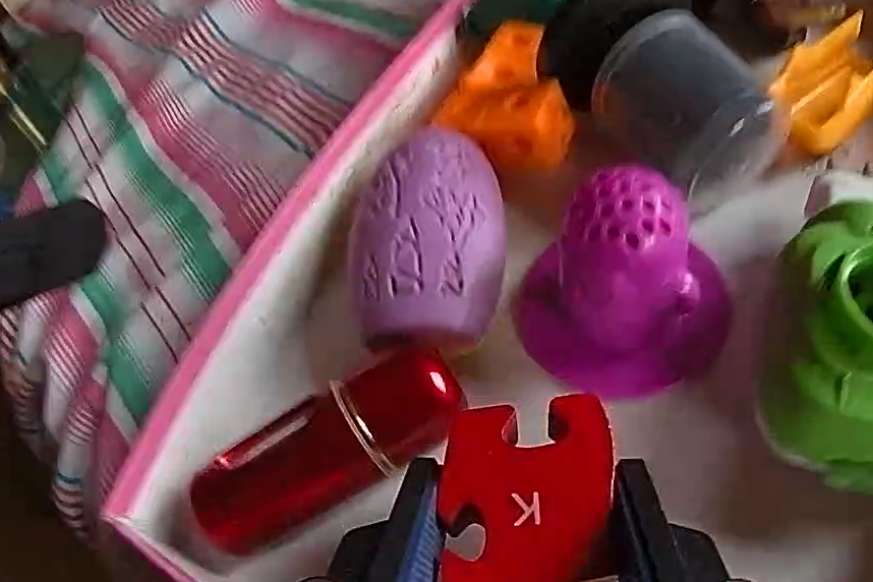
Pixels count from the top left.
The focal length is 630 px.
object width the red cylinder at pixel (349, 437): 2.3 cm
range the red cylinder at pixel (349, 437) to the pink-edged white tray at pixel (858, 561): 12.0 cm
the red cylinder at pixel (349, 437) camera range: 13.1 cm
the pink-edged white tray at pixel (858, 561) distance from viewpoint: 12.2 cm
